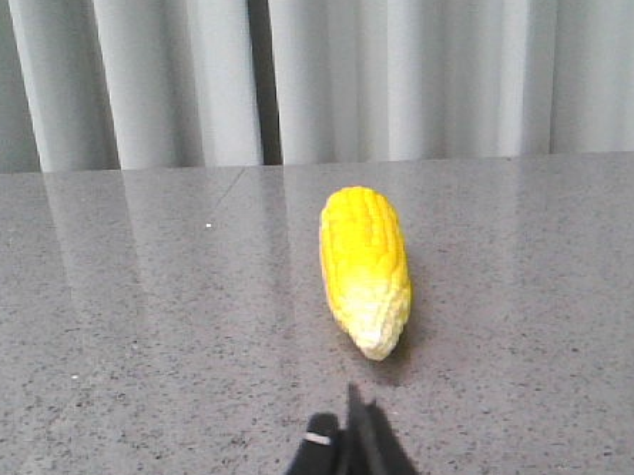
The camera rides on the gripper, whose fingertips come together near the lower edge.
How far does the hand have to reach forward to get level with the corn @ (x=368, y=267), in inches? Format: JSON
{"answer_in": 9.0}
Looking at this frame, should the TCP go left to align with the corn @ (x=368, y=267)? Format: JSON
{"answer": false}
